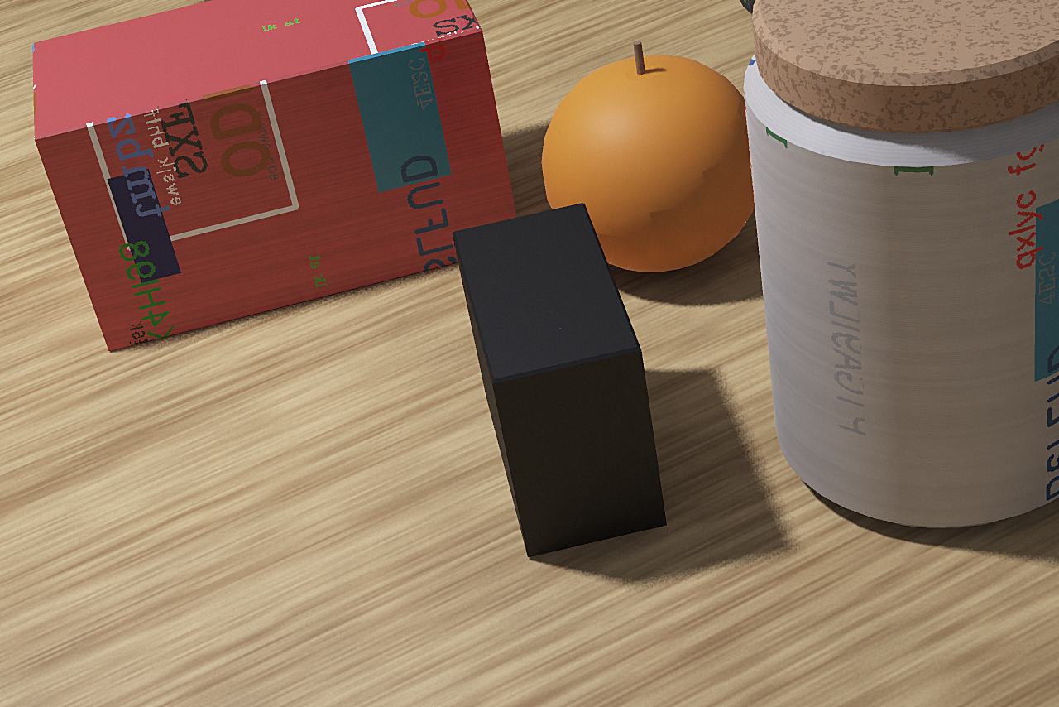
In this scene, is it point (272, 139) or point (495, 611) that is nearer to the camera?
point (495, 611)

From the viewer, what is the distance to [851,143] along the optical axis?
41.8 centimetres

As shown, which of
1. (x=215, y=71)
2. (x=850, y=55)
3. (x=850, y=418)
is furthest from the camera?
(x=215, y=71)

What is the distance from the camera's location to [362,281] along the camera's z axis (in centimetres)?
61.0

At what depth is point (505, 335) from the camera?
0.475 meters

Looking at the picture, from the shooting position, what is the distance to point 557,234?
0.509 metres

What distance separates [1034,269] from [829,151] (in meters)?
0.055

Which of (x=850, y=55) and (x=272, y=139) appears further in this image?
(x=272, y=139)

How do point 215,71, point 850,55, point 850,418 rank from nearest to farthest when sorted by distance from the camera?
1. point 850,55
2. point 850,418
3. point 215,71

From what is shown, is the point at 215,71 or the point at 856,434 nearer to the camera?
the point at 856,434

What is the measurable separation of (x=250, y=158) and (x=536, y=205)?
106 mm

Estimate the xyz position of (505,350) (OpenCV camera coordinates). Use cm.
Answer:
(-0.6, -0.1, 47.0)

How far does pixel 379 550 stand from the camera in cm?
50.7

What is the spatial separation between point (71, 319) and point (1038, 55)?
0.344 metres

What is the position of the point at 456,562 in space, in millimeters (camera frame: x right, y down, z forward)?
(-19, 55, 499)

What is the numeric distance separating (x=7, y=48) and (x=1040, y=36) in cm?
51.9

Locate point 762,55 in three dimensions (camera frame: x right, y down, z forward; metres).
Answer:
(0.054, -0.069, 0.434)

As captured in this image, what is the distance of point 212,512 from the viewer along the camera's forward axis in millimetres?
531

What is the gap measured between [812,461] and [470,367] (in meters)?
0.124

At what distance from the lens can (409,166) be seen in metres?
0.590

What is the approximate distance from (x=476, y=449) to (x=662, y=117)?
0.367 ft

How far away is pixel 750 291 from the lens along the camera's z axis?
577 mm

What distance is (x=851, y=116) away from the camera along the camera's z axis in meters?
0.415
